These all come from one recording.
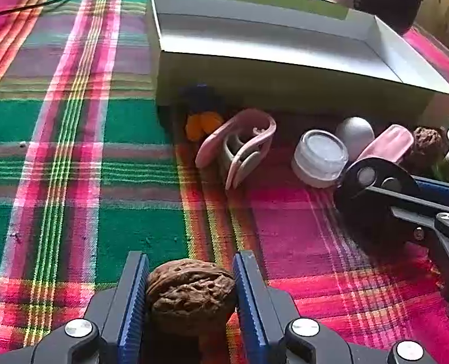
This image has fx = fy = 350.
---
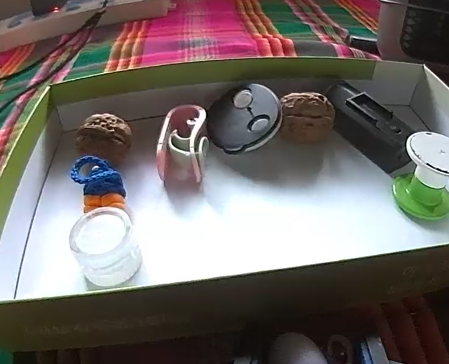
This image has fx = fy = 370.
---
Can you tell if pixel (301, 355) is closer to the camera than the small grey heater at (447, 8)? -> Yes
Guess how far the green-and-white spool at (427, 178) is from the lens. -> About 152 millimeters
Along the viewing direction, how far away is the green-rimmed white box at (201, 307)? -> About 108 millimeters
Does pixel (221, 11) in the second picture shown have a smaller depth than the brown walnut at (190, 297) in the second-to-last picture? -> No
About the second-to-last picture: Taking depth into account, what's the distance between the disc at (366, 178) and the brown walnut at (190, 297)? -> About 109 millimeters
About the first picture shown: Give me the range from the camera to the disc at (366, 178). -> About 164 millimeters
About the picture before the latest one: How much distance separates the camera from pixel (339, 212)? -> About 172 millimeters
